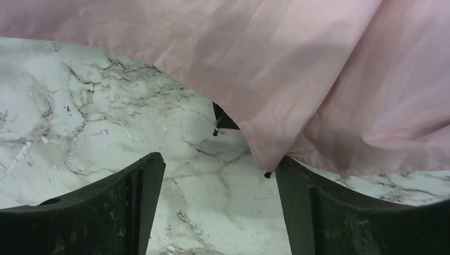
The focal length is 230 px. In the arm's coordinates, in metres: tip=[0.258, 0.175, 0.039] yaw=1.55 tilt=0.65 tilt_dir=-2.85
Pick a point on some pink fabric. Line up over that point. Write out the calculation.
Pink fabric: at (322, 71)
Going straight down, the gripper lands at: (227, 145)
Offset right in the image ~ 0.061 m
Offset up in the image ~ 0.053 m
Image right, in the arm's axes = (cos(yaw), sin(yaw)) = (cos(1.55), sin(1.55)) = (0.021, 1.000)
Image up, in the arm's axes = (-sin(yaw), cos(yaw)) = (-1.000, 0.021)
Move = offset right * image right + offset up * image up = 0.061 * (0.021, 1.000) + 0.053 * (-1.000, 0.021) = (-0.052, 0.062) m
Goal = tip + move = (0.258, 0.175) + (-0.052, 0.062) = (0.206, 0.237) m
Distance to move = sqrt((-0.052)**2 + 0.062**2) = 0.081 m
Lined up before the move (within 0.02 m)? 0.081 >= 0.02, so no
